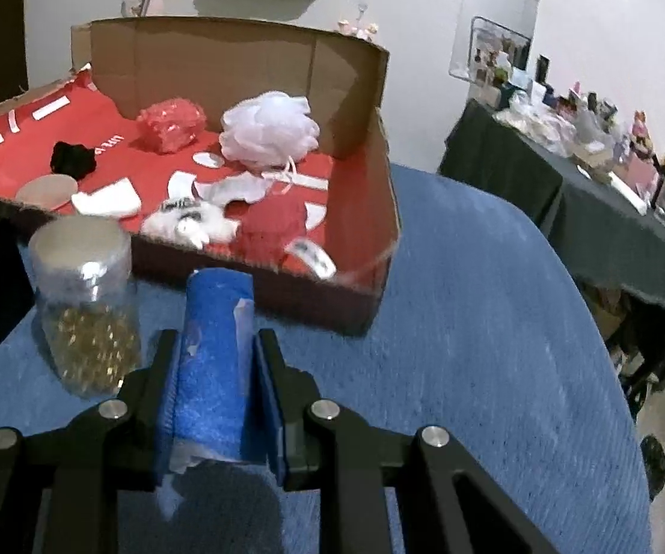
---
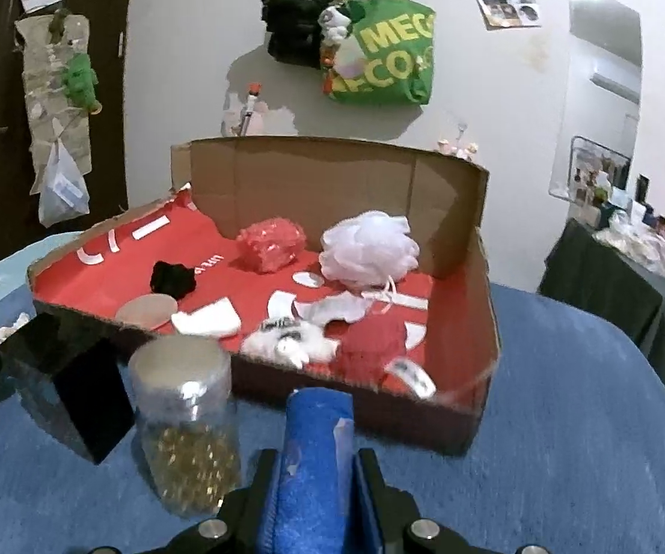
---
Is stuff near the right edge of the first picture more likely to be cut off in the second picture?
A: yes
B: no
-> A
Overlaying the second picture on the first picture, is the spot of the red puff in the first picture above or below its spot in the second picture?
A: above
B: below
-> A
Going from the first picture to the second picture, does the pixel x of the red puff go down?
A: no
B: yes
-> A
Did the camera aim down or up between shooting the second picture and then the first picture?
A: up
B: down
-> B
